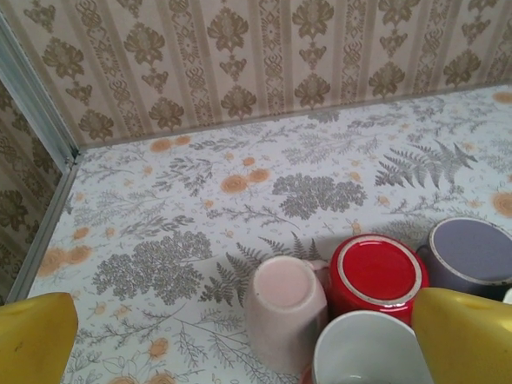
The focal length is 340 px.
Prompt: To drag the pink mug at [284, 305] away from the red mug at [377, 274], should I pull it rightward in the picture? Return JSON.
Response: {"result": "no"}

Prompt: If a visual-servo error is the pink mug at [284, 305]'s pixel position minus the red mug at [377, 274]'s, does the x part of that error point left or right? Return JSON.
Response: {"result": "left"}

